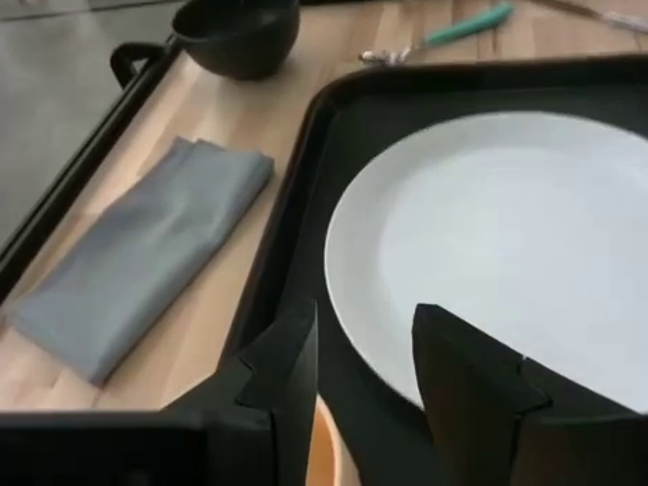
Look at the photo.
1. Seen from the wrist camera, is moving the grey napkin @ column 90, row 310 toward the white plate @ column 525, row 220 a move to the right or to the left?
Right.
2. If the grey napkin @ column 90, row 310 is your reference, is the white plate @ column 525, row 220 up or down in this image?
Up.
